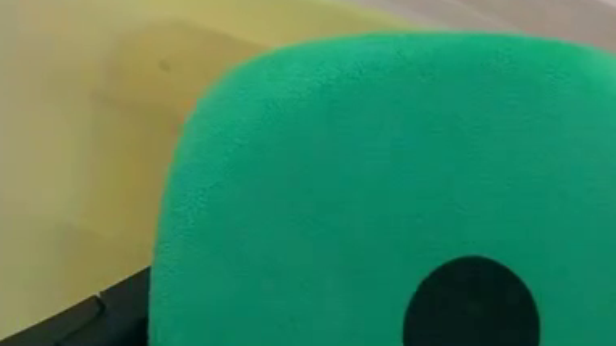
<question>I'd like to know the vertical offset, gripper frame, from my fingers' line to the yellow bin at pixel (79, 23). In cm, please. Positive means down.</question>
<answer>-3.9</answer>
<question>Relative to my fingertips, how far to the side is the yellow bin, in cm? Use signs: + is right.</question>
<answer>-11.1</answer>
